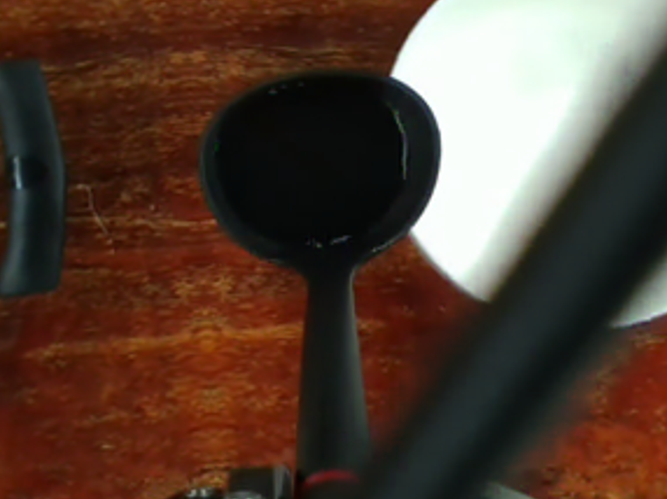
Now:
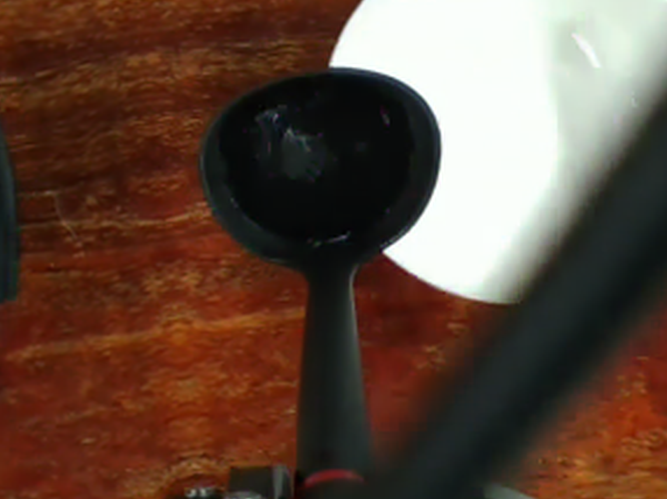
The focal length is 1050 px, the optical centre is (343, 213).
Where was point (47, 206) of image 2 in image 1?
[80, 200]
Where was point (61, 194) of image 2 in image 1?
[95, 189]
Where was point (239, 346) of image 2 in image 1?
[269, 357]
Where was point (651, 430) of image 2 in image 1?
out of view
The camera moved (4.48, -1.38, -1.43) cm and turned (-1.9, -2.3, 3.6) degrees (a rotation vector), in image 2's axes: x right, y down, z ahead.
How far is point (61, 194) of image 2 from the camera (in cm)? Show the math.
Same point in image 1: (95, 189)
Lens distortion: small
With the camera's turn undone = (95, 189) rotated by (1.9, 2.3, -3.6) degrees = (137, 169)
Disparity in x = 137 − 61 = 76 px
Pixels from centre = 137 − 343 = -206 px
Depth = (focal length × move right − pixels from centre × move ahead) ÷ disparity = (1050 × 4.48 − (-206) × (-1.43)) ÷ 76 = (4704 − 294.58) ÷ 76 = 4409.42 ÷ 76 = 58.0 cm
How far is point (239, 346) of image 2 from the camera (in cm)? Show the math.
Same point in image 1: (269, 357)
Lens distortion: small
With the camera's turn undone = (269, 357) rotated by (1.9, 2.3, -3.6) degrees = (319, 324)
Disparity in x = 319 − 239 = 80 px
Pixels from centre = 319 − 343 = -24 px
Depth = (focal length × move right − pixels from centre × move ahead) ÷ disparity = (1050 × 4.48 − (-24) × (-1.43)) ÷ 80 = (4704 − 34.32) ÷ 80 = 4669.68 ÷ 80 = 58.4 cm
